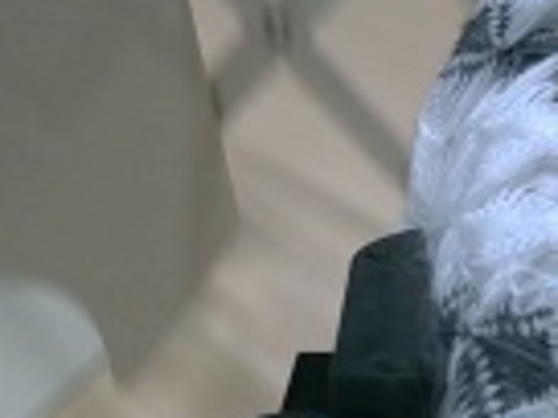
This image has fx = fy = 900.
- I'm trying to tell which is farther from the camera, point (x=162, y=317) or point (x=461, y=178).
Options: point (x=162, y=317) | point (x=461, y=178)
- point (x=162, y=317)
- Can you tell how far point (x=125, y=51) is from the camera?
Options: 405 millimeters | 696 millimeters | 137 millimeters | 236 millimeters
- 236 millimeters
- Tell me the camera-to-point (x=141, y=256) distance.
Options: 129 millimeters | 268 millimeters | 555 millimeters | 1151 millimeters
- 268 millimeters
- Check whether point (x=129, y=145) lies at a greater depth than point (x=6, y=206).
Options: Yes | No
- Yes
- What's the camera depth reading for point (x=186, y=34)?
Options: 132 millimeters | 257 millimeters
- 257 millimeters
